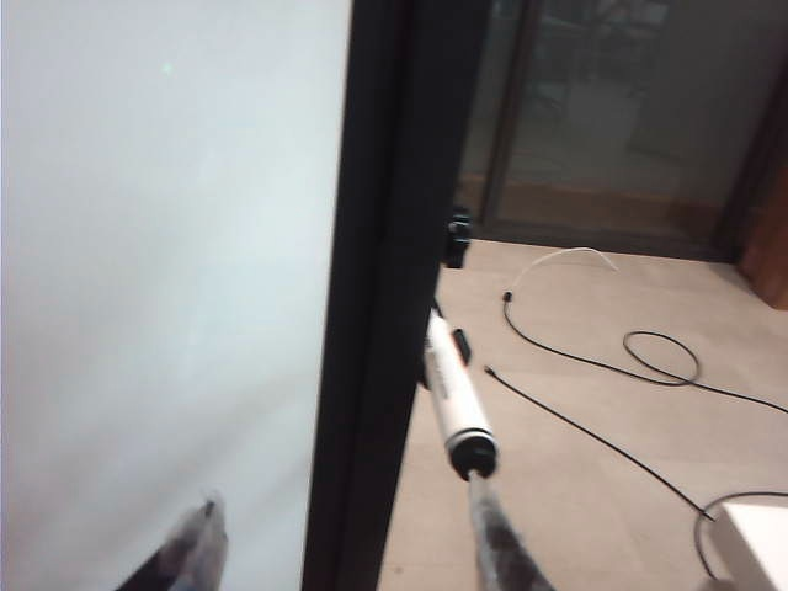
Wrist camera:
how far left or right do the fingers have to go to be in line with the whiteboard at column 159, row 307
(Unit: cm) No need to be exact. Answer in a sentence.
=> For the fingers to line up with the whiteboard at column 159, row 307, the hand should shift 8 centimeters left.
If the gripper moves 8 centimeters in the direction it points, is it still short of the whiteboard at column 159, row 307, or not? (Y/N)
=> Y.
